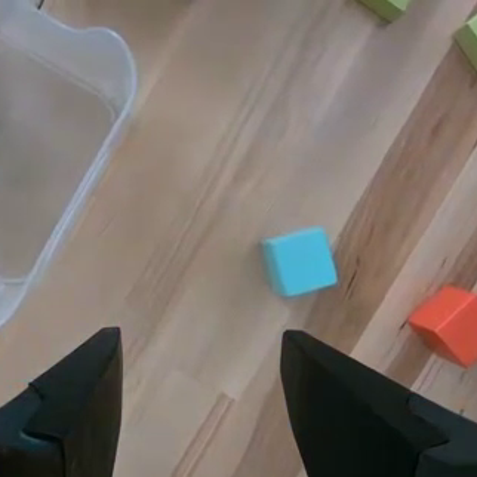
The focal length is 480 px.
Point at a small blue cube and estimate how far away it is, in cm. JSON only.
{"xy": [301, 262], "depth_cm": 24.7}
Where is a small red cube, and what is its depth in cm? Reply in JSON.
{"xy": [458, 325], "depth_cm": 25.3}
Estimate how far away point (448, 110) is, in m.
0.270
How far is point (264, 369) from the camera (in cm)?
27.6
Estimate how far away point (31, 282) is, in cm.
27.0
